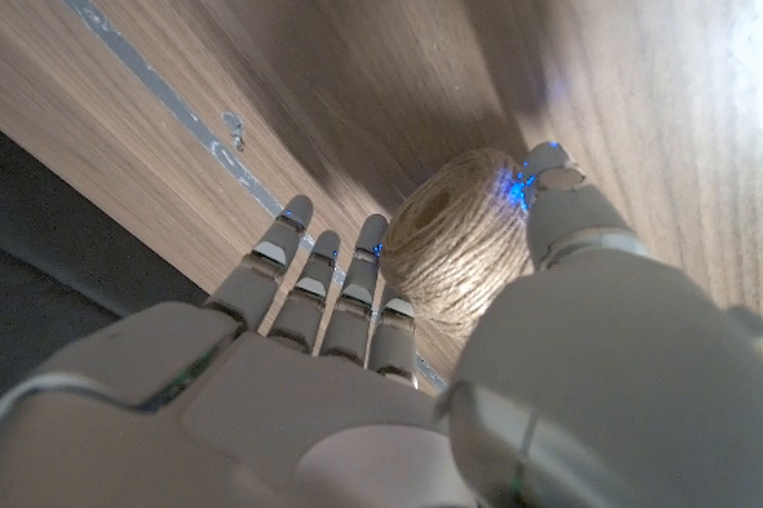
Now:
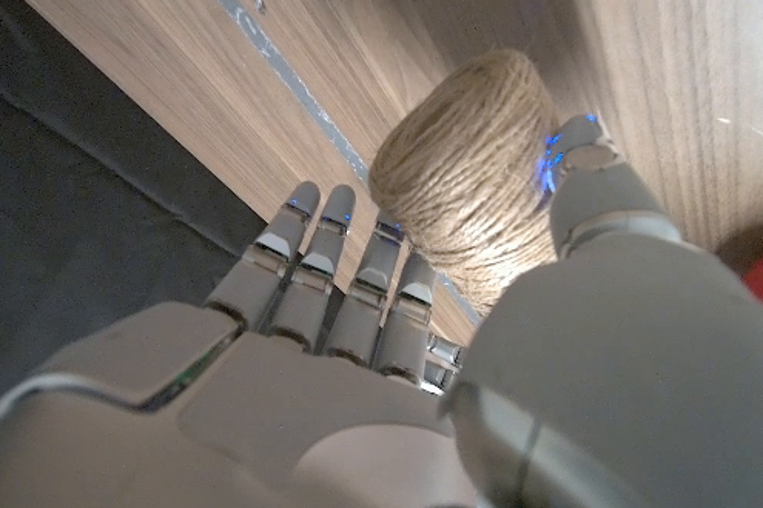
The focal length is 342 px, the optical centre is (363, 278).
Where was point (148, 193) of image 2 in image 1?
[109, 306]
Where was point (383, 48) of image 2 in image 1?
[375, 189]
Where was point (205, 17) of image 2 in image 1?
[177, 146]
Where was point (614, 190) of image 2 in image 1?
moved
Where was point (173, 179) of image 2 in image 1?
[139, 287]
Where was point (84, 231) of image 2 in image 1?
[26, 359]
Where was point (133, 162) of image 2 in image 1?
[93, 274]
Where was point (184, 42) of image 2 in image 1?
[153, 164]
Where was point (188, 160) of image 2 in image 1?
[158, 265]
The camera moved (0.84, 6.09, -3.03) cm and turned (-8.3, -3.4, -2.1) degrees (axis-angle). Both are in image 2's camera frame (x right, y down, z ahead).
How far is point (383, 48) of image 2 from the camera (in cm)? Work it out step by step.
Same point in image 1: (375, 189)
Lens distortion: small, but non-square pixels can throw off triangulation
Estimated depth: about 22.0 cm
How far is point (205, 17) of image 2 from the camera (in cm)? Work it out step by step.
Same point in image 1: (177, 146)
Lens distortion: small, but non-square pixels can throw off triangulation
Estimated depth: about 26.5 cm
